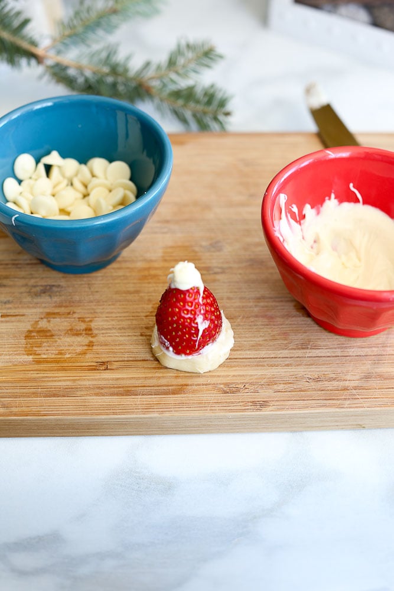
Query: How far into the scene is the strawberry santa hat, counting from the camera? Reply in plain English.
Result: It's roughly 37.0 cm from the lens.
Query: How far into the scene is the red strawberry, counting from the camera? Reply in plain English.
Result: It's roughly 36.9 cm from the lens.
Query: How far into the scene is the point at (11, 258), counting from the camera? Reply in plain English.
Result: It's roughly 43.5 cm from the lens.
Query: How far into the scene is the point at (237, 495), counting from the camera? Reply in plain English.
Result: It's roughly 37.4 cm from the lens.
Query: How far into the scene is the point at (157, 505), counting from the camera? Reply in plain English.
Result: It's roughly 37.5 cm from the lens.
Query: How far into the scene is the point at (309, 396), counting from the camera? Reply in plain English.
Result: It's roughly 37.9 cm from the lens.
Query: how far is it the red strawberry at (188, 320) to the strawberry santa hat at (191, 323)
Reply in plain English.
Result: Roughly 0.2 cm.
